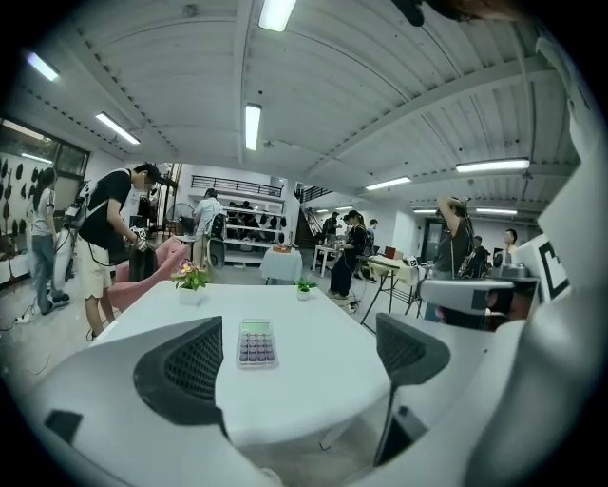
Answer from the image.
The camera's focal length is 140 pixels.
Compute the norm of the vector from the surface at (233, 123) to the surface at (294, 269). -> The distance is about 2.94 m.
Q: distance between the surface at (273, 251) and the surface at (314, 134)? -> That's roughly 2.32 m.
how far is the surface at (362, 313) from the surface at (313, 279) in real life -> Around 1.59 m.
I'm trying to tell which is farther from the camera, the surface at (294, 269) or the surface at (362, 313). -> The surface at (294, 269) lies farther out.
